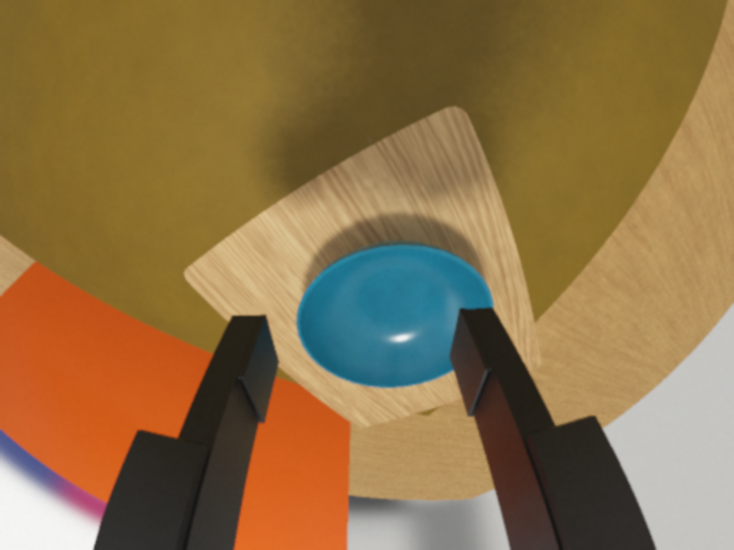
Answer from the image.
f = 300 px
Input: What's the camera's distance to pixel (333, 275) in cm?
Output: about 24.6 cm
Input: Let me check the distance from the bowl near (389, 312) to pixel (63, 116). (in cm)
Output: about 39.4 cm
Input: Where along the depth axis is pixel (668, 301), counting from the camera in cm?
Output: about 158.3 cm
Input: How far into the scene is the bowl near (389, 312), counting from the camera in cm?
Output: about 29.0 cm
